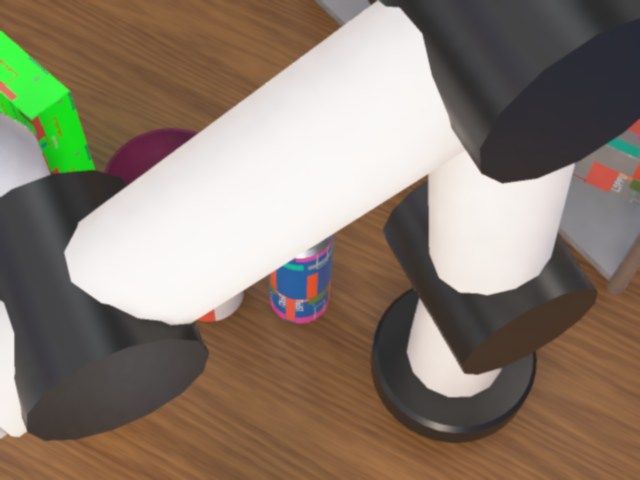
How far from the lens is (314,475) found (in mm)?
844

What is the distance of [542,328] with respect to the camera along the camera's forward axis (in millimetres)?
700

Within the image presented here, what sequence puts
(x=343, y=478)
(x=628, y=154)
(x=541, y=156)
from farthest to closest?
(x=628, y=154) > (x=343, y=478) > (x=541, y=156)

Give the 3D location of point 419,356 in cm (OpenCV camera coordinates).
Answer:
(7.9, 9.2, 81.7)

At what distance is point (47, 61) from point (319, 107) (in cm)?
64.6

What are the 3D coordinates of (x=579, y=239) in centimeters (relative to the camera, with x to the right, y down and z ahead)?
(23.7, 0.0, 94.3)

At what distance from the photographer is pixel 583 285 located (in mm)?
668

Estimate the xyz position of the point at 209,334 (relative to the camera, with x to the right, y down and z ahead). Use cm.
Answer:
(-9.6, 8.2, 90.0)

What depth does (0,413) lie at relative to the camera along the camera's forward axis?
1.784ft

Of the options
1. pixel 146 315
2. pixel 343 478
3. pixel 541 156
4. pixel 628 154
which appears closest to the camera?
pixel 541 156

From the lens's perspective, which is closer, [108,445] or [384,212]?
[108,445]

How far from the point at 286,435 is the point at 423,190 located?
0.897 feet

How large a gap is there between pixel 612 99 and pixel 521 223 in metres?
0.137

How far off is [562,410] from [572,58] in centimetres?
53.9

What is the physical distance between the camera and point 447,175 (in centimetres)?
54.6

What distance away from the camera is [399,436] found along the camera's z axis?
0.861 m

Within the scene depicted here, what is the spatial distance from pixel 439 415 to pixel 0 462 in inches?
14.16

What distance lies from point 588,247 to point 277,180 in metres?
0.533

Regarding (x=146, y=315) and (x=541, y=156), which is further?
(x=146, y=315)

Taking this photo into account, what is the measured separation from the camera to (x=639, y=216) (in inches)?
37.62

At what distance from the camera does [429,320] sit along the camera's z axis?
0.755 meters

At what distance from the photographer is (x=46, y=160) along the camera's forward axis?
2.786 feet

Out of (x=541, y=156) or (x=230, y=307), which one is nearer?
(x=541, y=156)
